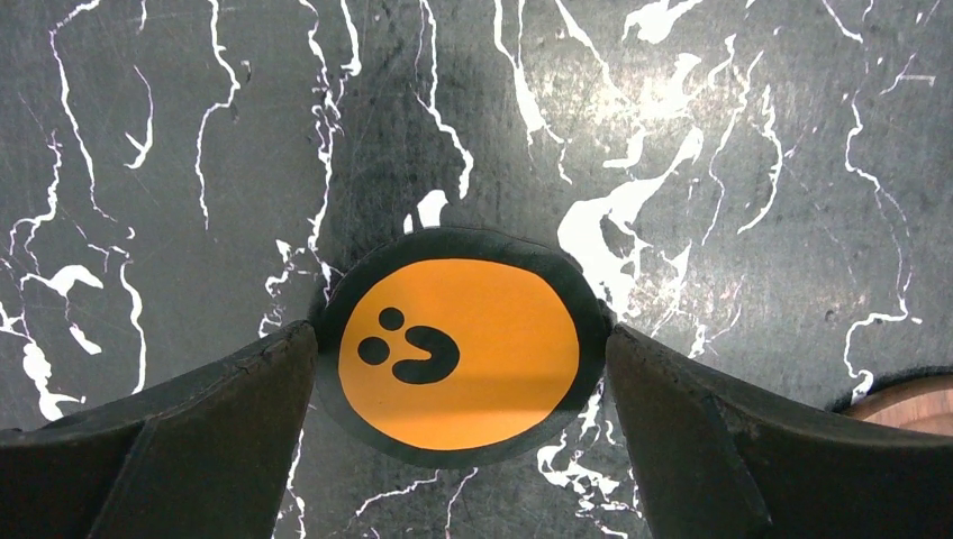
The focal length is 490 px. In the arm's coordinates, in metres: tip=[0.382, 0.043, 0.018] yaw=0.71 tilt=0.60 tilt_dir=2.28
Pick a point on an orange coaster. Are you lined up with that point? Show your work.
Orange coaster: pixel (461, 326)
Spot straight below the gripper: (460, 331)
Offset right in the picture ≈ 0.001 m
Offset up in the picture ≈ 0.003 m
Picture right, in the arm's axes = (cos(yaw), sin(yaw)) = (cos(0.71), sin(0.71)) = (0.758, 0.652)
Picture up, in the arm's axes = (-sin(yaw), cos(yaw)) = (-0.652, 0.758)
Move = offset right * picture right + offset up * picture up = 0.001 * (0.758, 0.652) + 0.003 * (-0.652, 0.758) = (-0.001, 0.003) m
Goal = tip + move = (0.382, 0.043) + (-0.001, 0.003) = (0.381, 0.046) m
Length of the move = sqrt((-0.001)^2 + 0.003^2) = 0.003 m
Lined up (within 0.02 m)? 0.003 < 0.02, so yes
